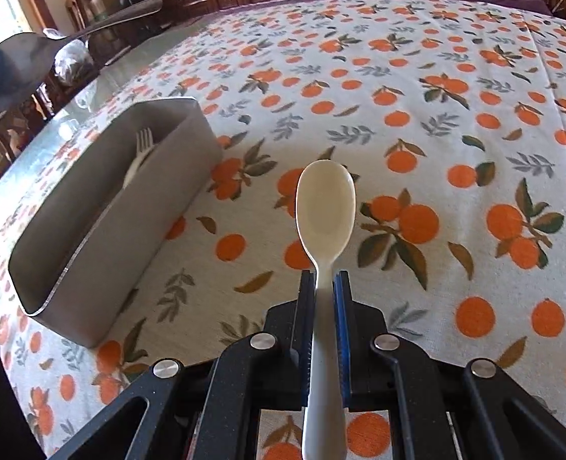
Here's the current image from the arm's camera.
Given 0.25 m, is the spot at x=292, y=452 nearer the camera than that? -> Yes.
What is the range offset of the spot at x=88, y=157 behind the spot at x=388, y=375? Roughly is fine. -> 0.18 m.
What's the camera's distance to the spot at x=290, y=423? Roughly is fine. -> 0.13 m.
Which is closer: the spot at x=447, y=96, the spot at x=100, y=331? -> The spot at x=100, y=331.
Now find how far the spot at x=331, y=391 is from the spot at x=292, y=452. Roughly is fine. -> 0.05 m.
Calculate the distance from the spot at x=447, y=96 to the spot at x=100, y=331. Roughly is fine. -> 0.33 m.
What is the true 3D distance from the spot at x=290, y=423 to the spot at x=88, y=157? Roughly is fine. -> 0.28 m.
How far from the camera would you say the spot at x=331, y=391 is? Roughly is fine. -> 0.10 m.
